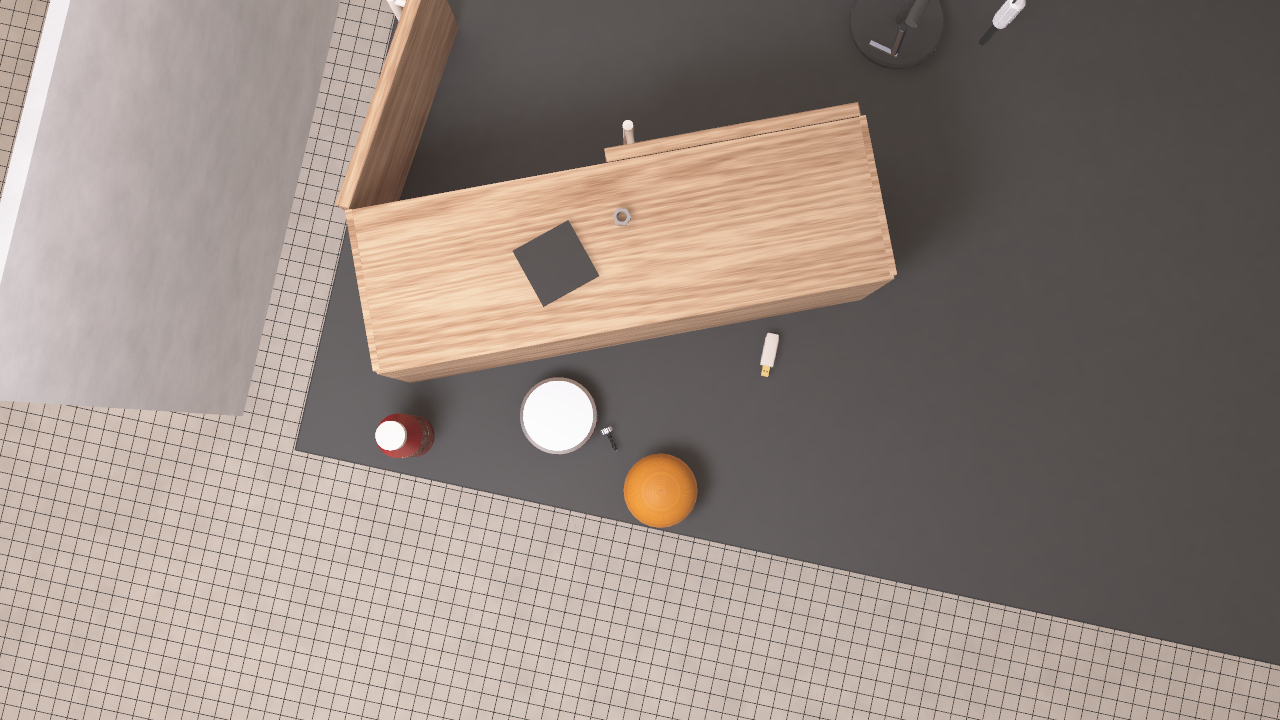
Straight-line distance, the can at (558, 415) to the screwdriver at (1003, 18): 0.63 meters.
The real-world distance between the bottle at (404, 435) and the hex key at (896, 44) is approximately 0.61 meters.
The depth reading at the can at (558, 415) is 1.52 meters.
